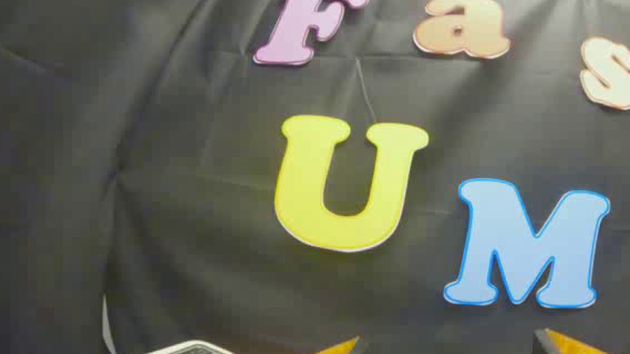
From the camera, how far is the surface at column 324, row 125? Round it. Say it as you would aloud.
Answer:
Eighty-six centimetres.
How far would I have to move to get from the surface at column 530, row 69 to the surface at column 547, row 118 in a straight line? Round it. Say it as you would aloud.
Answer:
Sixteen centimetres.
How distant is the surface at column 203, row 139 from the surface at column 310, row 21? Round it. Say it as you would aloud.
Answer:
Forty-nine centimetres.
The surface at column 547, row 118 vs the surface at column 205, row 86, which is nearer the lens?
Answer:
The surface at column 547, row 118.
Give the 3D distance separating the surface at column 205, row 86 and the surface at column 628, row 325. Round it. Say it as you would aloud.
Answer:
One hundred thirty-six centimetres.
